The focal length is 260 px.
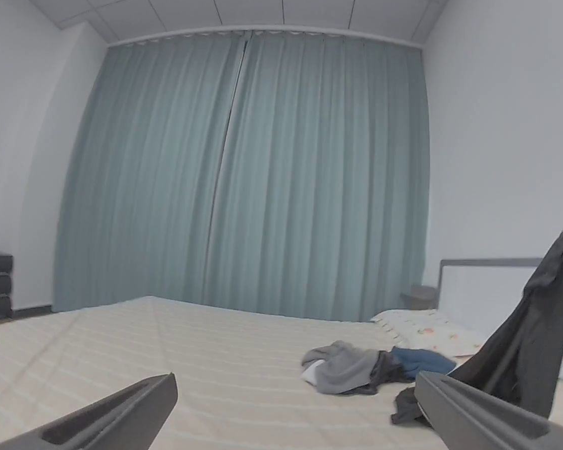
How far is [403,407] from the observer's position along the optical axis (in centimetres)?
49.7

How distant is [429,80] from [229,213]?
6.974 feet

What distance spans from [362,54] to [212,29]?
1483 mm

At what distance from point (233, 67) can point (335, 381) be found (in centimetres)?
253.1

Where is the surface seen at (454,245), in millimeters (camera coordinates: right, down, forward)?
(1120, 113, 1487)

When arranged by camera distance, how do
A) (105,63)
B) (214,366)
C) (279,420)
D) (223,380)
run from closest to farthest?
1. (279,420)
2. (223,380)
3. (214,366)
4. (105,63)

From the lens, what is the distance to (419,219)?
1.926m

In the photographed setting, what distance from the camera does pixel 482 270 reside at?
44.35 inches

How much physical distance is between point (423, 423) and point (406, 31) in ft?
9.474

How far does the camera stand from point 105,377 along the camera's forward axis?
52.7cm

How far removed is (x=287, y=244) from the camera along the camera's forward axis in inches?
76.57

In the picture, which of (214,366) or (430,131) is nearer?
(214,366)

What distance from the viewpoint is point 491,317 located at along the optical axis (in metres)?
0.980

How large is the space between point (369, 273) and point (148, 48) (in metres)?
3.133

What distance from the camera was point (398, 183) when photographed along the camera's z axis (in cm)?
197.5

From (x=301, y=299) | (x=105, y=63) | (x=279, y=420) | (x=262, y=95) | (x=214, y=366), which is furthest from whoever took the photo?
(x=105, y=63)

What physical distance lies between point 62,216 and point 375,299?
9.768 feet

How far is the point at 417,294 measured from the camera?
1721 mm

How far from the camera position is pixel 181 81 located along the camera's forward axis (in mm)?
2235

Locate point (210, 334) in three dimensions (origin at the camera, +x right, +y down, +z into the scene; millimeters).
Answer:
(-311, 464, 1042)

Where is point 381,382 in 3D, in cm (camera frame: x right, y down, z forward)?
(30.7, 48.1, 67.7)

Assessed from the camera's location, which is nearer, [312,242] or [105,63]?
[312,242]

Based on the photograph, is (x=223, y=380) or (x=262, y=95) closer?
(x=223, y=380)
